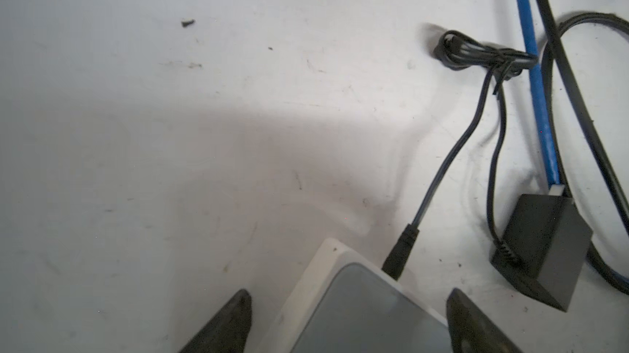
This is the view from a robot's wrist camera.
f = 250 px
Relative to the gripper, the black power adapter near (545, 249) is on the right.
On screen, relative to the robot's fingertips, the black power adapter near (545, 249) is higher.
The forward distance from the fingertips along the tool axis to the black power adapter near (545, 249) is 1.3 in.
